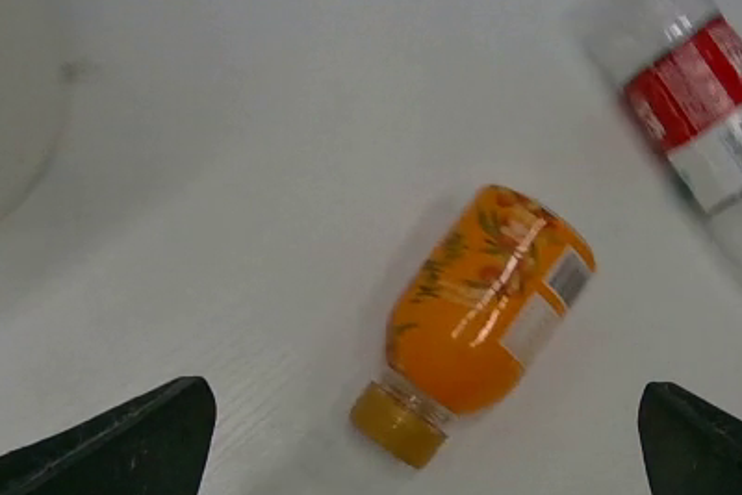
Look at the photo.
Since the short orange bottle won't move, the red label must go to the left in the image to meet it.
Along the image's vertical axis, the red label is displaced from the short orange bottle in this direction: up.
